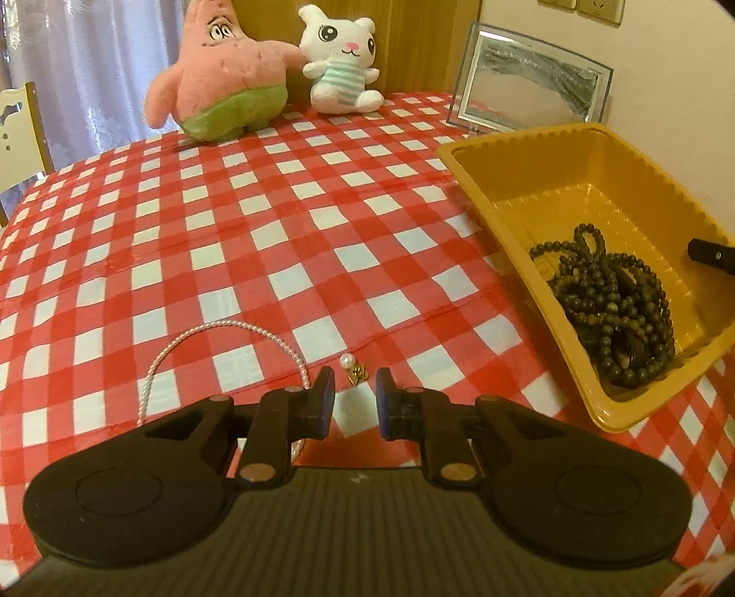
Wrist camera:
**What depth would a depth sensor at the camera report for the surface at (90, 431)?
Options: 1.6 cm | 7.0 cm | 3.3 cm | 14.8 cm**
14.8 cm

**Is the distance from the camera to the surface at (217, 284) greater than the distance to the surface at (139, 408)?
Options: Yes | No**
Yes

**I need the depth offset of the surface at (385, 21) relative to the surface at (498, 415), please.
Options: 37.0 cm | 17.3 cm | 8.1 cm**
37.0 cm

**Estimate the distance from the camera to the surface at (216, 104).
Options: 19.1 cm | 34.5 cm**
34.5 cm

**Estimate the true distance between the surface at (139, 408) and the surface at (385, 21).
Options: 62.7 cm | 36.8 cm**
62.7 cm

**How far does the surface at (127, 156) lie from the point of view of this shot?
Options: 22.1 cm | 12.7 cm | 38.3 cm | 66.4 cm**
38.3 cm

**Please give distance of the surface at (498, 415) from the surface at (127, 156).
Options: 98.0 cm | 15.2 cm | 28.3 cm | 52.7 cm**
52.7 cm

